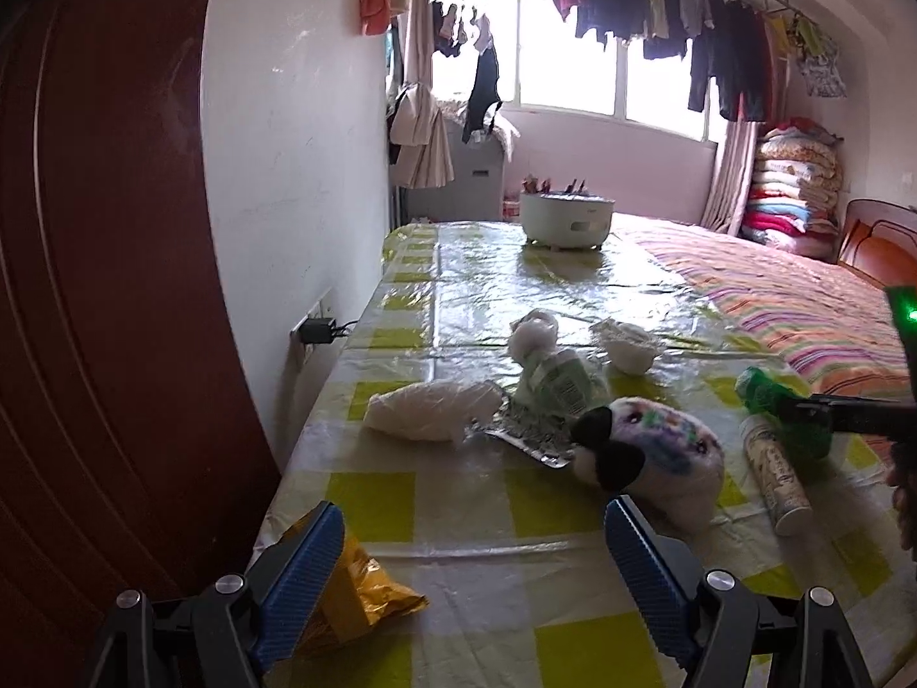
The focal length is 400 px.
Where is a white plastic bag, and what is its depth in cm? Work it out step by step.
Position in the image: (427, 411)
Endpoints: (366, 410), (495, 412)
Size in the image = sqrt((495 - 366)^2 + (412 - 410)^2) = 129 px
True size ≈ 8.8 cm
Distance = focal length * true size / size in the image = 400 * 8.8 / 129 = 27.3 cm
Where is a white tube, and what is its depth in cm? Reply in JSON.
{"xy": [776, 475], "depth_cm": 20.8}
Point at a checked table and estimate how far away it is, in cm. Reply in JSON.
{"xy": [475, 667], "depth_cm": 14.3}
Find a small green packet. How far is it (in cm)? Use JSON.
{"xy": [555, 379], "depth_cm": 27.0}
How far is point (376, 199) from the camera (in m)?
1.318
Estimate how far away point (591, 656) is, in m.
0.145
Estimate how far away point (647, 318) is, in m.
0.480
